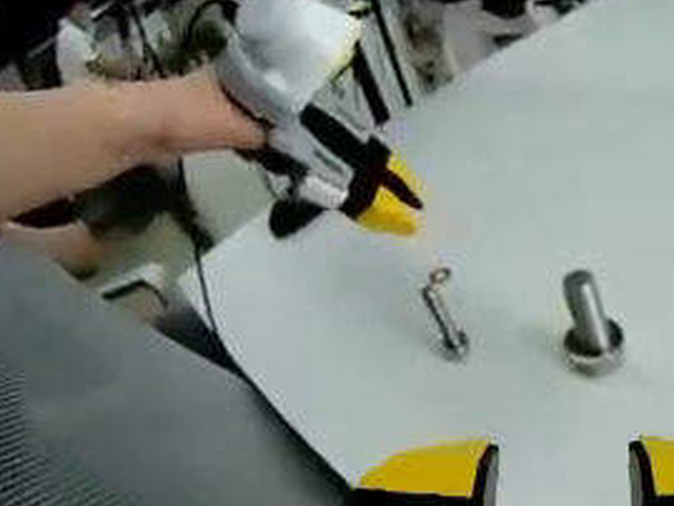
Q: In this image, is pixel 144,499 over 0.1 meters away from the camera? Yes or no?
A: yes
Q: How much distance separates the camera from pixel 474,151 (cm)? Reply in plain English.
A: The camera is separated from pixel 474,151 by 59.8 centimeters.
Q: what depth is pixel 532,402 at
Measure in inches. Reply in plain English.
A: From where the picture was taken, pixel 532,402 is about 11.6 inches away.
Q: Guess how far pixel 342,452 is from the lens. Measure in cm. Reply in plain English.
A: In camera coordinates, pixel 342,452 has a depth of 33.9 centimeters.
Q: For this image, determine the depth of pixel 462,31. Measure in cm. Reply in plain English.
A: The range from the camera to pixel 462,31 is 242.3 centimeters.
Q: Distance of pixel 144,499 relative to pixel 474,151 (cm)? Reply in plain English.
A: Measured point to point, pixel 474,151 and pixel 144,499 are 51.0 centimeters apart.
